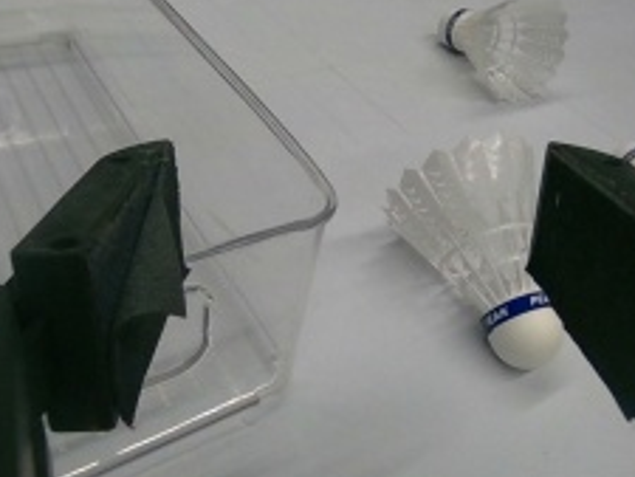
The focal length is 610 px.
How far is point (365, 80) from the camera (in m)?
0.359
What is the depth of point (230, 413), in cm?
18.6
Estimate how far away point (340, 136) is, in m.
0.310
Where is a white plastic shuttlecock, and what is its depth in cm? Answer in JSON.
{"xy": [509, 35], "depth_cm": 35.8}
